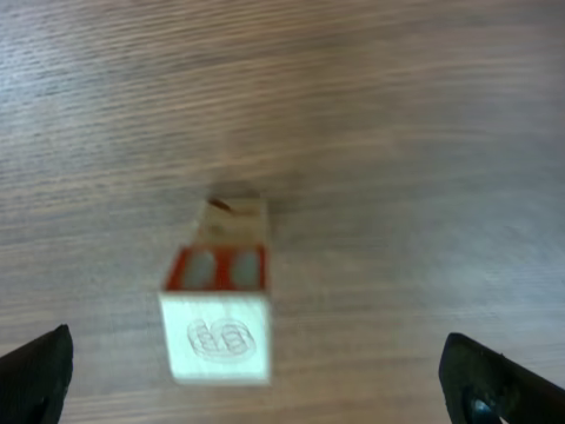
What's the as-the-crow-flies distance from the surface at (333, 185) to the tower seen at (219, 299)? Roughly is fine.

10cm

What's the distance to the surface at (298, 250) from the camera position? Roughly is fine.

20cm

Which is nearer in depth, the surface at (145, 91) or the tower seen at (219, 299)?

the tower seen at (219, 299)

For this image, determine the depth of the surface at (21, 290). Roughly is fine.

20cm

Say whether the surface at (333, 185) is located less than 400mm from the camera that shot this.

yes

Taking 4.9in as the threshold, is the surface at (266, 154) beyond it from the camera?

yes

